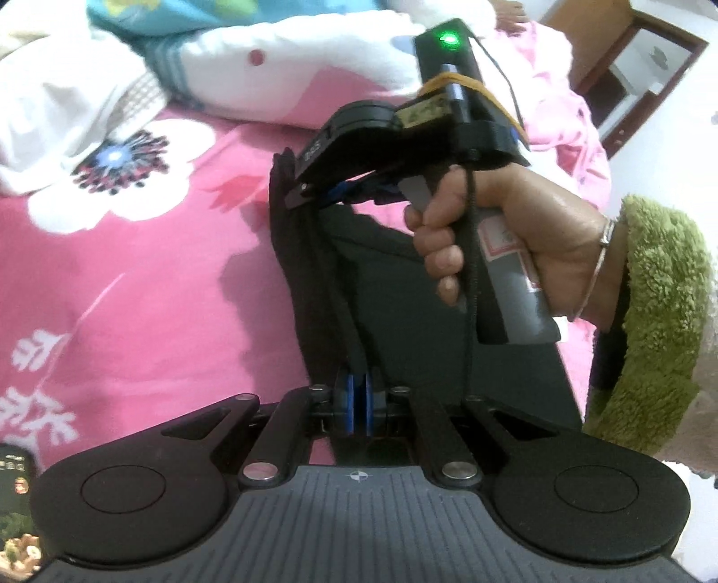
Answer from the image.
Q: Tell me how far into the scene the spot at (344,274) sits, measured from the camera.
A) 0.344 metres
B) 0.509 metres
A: A
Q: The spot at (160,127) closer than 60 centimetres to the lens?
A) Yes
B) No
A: A
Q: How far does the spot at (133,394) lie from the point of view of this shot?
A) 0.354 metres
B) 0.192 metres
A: B
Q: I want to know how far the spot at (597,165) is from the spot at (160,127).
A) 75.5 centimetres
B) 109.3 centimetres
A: B
